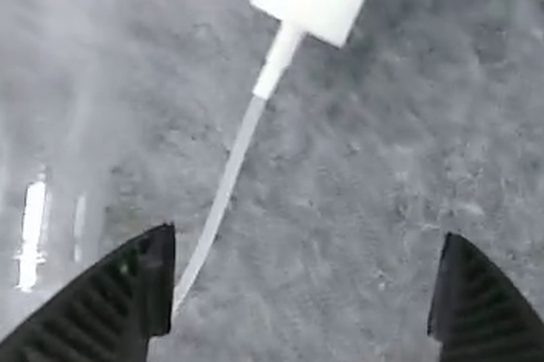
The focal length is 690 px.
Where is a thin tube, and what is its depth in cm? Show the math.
Position in the image: (254, 109)
Opposite edges: (174, 315), (260, 99)
Size in the image = √((260 - 174)² + (315 - 99)²) = 232 px
Physical size ≈ 6.1 cm
Distance from the camera = focal length × physical size / size in the image = 690 × 6.1 / 232 = 18.1 cm
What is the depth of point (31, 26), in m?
0.166
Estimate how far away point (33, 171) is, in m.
0.172
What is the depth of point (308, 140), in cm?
16.8
